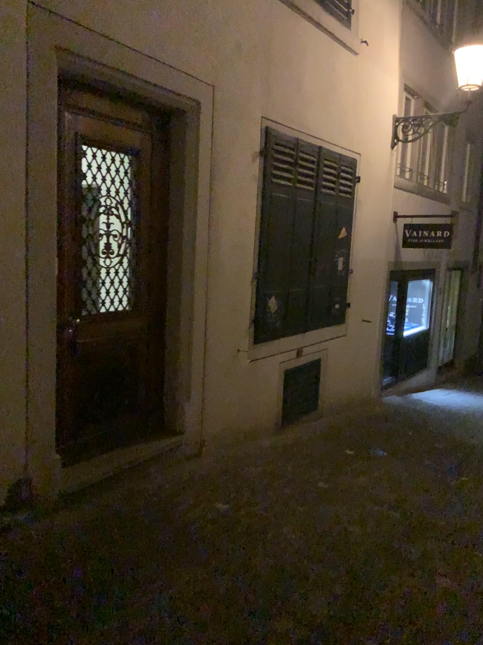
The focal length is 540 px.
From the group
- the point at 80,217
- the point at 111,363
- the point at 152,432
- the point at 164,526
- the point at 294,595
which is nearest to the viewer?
the point at 294,595

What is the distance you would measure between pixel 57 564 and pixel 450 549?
7.73 ft

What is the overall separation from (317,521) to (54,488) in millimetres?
1727

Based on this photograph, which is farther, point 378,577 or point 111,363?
point 111,363

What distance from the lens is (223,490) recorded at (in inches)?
157

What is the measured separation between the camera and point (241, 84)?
4602 millimetres

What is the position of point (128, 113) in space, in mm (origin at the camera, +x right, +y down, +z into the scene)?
(-805, -1496, 3853)

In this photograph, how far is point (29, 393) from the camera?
10.4 ft

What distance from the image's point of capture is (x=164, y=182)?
4195 mm

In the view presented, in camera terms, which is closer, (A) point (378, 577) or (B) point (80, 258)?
(A) point (378, 577)

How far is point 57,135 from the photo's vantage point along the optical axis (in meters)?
3.10

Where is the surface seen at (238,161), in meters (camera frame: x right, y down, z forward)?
(-0.02, -1.40, 4.71)

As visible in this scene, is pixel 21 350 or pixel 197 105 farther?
pixel 197 105

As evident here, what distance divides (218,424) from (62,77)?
10.0 ft

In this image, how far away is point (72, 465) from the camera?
3761 mm

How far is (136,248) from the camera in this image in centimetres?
414

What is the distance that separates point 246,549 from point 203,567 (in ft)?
1.10

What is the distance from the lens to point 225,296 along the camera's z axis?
15.5 ft

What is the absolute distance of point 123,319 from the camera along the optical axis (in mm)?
4127

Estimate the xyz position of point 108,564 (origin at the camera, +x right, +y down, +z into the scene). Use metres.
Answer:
(-0.70, 1.27, 2.87)

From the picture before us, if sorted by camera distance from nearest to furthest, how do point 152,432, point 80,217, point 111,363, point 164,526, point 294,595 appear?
point 294,595, point 164,526, point 80,217, point 111,363, point 152,432

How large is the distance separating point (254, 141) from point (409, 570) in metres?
3.61

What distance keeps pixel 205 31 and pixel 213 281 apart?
6.33 feet
